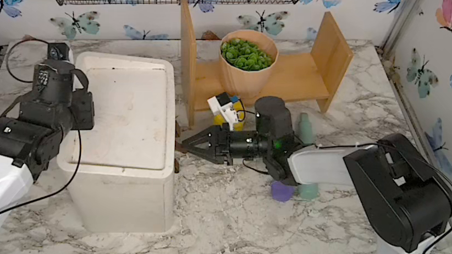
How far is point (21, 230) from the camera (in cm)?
89.2
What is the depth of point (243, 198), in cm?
93.8
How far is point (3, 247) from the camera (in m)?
0.87
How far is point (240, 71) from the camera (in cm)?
92.2
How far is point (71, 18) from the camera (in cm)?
120.8
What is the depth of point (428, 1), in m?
1.08
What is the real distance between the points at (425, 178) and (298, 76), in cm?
54.2
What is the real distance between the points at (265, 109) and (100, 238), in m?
0.44
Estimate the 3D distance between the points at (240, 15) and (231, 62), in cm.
32.9
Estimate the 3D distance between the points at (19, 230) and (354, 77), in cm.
94.7
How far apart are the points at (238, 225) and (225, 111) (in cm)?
25.1
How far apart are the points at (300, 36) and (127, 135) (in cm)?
73.0
